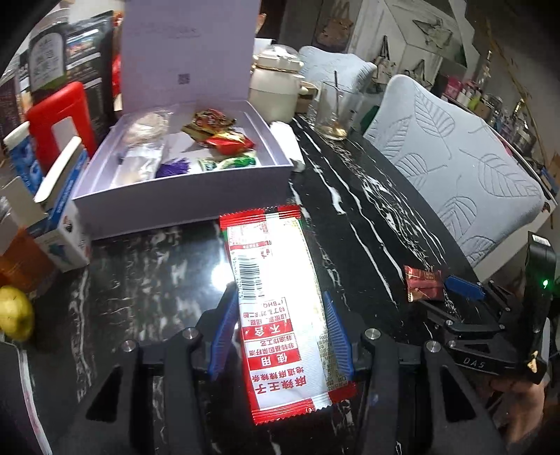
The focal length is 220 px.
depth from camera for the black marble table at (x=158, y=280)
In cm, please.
~15.9 centimeters
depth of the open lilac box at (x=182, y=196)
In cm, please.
~17.4 centimeters
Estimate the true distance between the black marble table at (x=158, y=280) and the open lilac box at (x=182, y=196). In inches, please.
~3.0 inches
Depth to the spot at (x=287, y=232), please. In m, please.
~0.139 meters
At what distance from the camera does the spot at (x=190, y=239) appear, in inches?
~7.5 inches
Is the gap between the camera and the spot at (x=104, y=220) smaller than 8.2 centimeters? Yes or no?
no
